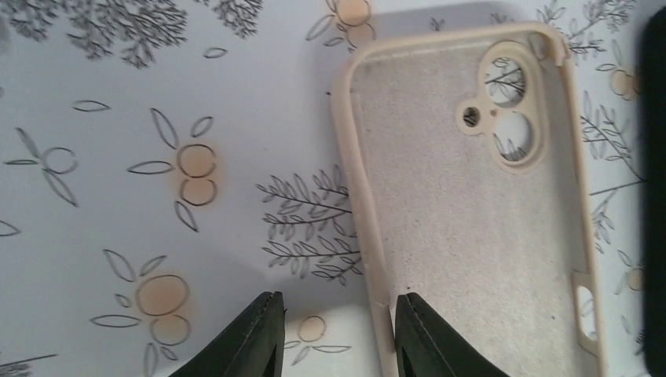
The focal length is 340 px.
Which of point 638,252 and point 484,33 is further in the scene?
point 638,252

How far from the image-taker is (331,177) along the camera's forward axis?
9.9cm

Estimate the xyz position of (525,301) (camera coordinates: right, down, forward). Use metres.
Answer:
(0.068, 0.041, 0.120)

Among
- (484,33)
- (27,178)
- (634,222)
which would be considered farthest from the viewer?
(634,222)

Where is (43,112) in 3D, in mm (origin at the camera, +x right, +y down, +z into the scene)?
(-70, -18, 81)

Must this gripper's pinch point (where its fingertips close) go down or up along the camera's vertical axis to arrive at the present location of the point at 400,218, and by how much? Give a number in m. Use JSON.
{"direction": "up", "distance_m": 0.025}

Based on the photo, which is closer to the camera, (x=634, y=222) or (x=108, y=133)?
(x=108, y=133)

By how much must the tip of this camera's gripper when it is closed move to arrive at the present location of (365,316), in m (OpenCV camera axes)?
(0.008, 0.006, 0.010)

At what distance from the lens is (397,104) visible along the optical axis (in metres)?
0.101

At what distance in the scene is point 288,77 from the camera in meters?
0.094

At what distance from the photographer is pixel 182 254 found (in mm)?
91

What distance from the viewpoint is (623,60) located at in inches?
4.89

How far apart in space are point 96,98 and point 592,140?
0.522 ft

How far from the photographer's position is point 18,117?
0.079 metres

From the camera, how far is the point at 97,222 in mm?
85

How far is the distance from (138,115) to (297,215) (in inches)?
1.92

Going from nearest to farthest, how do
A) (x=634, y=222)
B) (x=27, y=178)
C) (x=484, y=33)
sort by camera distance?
1. (x=27, y=178)
2. (x=484, y=33)
3. (x=634, y=222)

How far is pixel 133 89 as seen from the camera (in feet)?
0.279

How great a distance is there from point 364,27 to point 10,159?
0.096 m

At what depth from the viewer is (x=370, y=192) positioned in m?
0.102

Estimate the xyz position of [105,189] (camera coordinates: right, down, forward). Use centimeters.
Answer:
(-5.8, 0.1, 8.5)

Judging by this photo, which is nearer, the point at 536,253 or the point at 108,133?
the point at 108,133

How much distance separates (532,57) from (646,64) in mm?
51

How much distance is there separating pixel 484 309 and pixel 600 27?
0.355 ft

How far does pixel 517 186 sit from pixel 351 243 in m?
0.062

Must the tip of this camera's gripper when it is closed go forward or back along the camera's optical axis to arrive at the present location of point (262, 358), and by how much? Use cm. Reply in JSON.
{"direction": "back", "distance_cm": 2.1}

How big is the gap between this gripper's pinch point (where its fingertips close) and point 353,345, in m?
0.018
